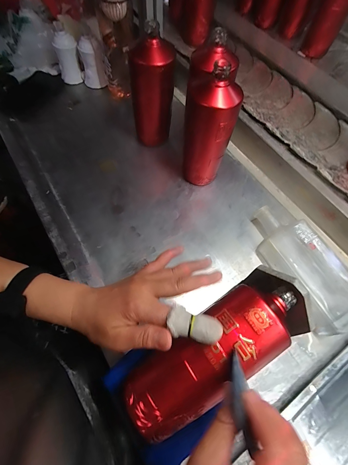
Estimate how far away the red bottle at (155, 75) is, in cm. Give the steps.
Edges: (152, 19), (152, 146)
Physical size ≈ 24.9 cm
Size in the image = 146 − 19 = 127 px
Focal length ≈ 240 px
Depth = focal length × physical size / size in the image = 240 × 24.9 / 127 = 47.1 cm
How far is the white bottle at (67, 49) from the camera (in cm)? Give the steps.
Edges: (58, 21), (76, 85)
Physical size ≈ 16.7 cm
Size in the image = √((76 − 58)² + (85 − 21)²) = 66 px
Depth = focal length × physical size / size in the image = 240 × 16.7 / 66 = 60.7 cm
